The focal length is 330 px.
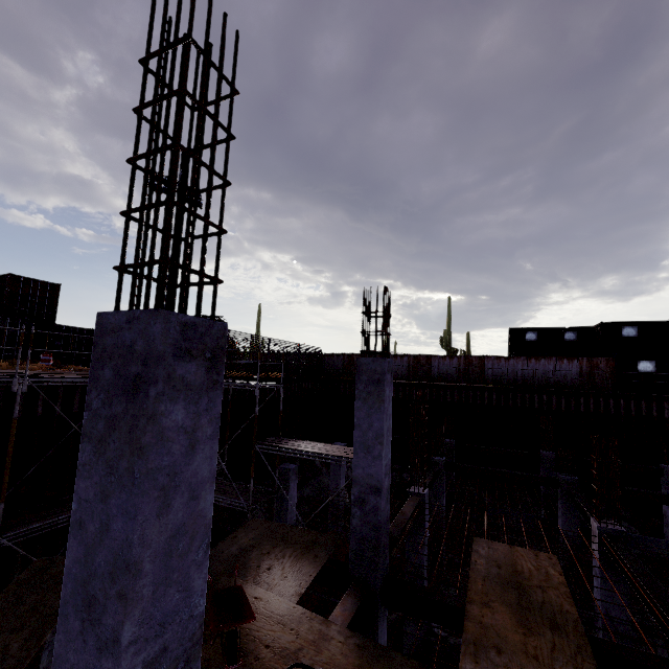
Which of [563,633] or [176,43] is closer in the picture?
[176,43]

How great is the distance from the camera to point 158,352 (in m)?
2.02

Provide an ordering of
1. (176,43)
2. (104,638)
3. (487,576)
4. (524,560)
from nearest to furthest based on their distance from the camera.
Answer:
(104,638)
(176,43)
(487,576)
(524,560)

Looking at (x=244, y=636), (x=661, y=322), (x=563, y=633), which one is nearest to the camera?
(x=244, y=636)

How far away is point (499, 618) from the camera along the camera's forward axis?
17.5 feet

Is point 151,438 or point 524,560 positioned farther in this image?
point 524,560

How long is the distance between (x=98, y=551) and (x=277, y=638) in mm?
4070

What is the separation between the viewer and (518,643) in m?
4.85

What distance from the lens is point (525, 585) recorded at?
6.22 metres

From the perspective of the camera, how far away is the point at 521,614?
17.9 ft

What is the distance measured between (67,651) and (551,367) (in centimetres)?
2804

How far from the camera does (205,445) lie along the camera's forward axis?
7.72 feet

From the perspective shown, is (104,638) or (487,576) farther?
(487,576)

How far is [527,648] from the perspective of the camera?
4762 mm

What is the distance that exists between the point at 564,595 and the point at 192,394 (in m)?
7.62

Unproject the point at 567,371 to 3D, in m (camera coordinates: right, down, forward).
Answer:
(16.48, 2.63, 23.70)

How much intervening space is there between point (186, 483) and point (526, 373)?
89.2 feet

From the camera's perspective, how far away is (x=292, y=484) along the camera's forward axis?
12.8 m

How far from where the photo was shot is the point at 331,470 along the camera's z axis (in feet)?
56.5

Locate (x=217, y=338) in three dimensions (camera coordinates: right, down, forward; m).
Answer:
(-0.86, 0.03, 2.47)

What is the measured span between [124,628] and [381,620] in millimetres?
5982

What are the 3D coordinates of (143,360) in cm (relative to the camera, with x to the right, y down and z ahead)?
(-115, 15, 202)

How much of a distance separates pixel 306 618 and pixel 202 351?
5.06m
